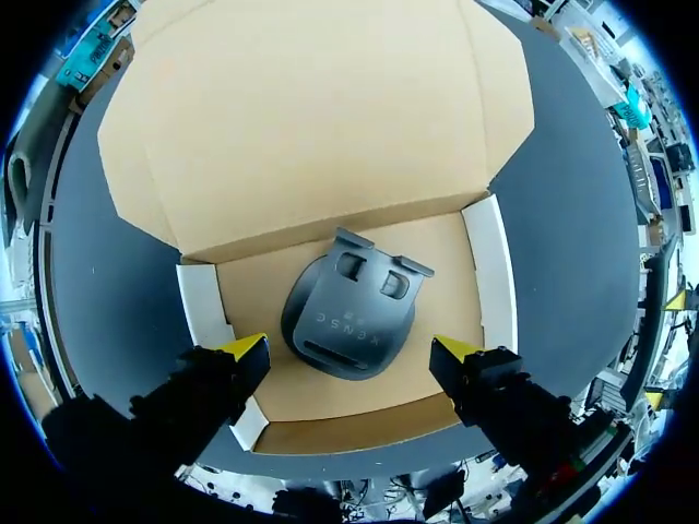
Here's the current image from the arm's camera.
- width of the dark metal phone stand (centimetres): 8
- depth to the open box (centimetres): 13
